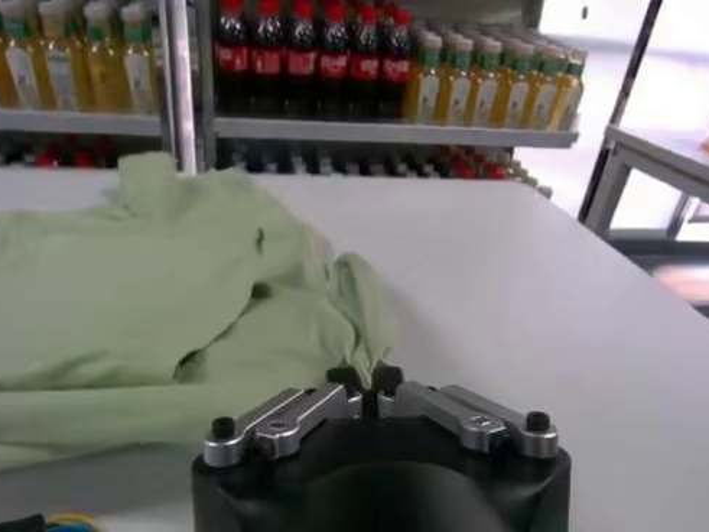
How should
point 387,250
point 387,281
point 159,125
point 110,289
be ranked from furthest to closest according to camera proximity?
point 159,125
point 387,250
point 387,281
point 110,289

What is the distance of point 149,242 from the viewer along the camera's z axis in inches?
14.35

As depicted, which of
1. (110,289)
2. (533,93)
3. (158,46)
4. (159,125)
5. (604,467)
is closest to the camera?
(604,467)

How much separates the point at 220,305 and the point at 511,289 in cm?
23.1

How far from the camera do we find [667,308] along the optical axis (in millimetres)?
380

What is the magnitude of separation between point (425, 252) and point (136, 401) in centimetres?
28.1

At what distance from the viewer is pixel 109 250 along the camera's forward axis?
35.1 cm

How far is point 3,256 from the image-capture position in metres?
0.337

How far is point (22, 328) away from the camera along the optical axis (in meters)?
0.271

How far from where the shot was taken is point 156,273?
328mm

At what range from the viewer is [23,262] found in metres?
0.332

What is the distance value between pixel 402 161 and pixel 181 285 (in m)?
1.107

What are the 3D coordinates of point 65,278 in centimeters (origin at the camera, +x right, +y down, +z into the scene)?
(-19.4, 0.8, 32.0)

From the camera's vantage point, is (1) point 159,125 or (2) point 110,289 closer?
(2) point 110,289

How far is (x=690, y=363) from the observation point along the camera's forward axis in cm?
32.1

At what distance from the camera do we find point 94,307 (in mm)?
292

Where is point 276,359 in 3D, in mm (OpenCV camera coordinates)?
(-43, 51, 264)

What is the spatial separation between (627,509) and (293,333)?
18.7 cm

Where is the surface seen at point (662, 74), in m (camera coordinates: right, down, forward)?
(1.181, -0.734, 1.834)

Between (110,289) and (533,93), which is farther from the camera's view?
(533,93)

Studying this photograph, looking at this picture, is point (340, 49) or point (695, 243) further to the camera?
point (695, 243)

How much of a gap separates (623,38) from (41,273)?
75.29 inches

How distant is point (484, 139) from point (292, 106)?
46.3 centimetres
